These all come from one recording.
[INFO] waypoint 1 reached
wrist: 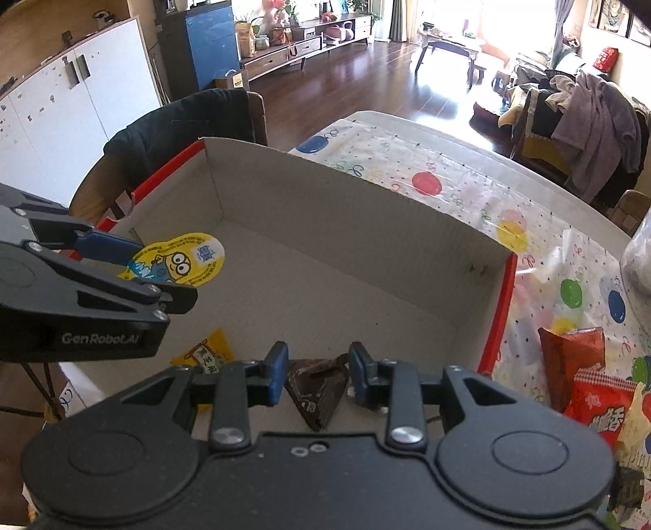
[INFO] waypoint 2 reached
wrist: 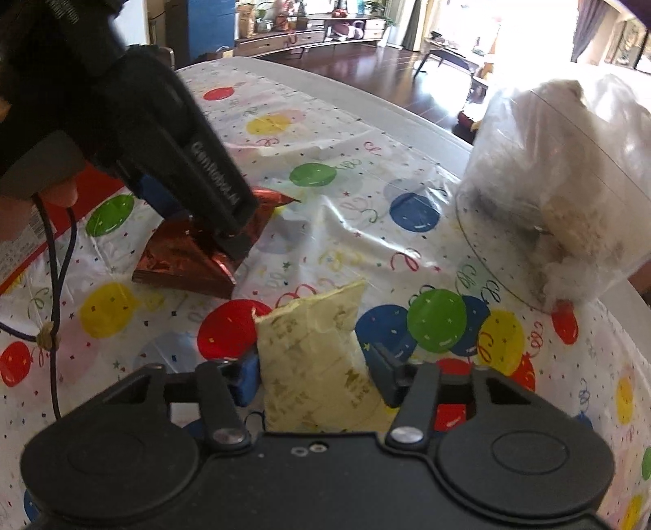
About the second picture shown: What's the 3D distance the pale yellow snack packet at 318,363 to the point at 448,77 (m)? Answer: 3.890 m.
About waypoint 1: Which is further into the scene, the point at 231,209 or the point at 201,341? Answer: The point at 231,209.
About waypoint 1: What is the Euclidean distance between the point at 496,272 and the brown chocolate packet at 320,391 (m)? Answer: 0.148 m.
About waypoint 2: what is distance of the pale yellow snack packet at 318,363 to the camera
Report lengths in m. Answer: 0.122 m.
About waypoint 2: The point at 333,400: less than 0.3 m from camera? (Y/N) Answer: Y.
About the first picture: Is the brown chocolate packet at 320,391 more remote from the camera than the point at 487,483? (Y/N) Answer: Y.
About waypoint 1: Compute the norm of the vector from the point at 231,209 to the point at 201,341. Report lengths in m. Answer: 0.149 m.
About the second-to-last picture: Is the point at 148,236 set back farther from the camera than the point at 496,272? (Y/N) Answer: Y.
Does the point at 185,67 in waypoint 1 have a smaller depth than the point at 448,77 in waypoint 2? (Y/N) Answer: Y.
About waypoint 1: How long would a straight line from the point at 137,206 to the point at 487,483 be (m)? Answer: 0.267 m.
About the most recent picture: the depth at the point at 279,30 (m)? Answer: 2.069 m.
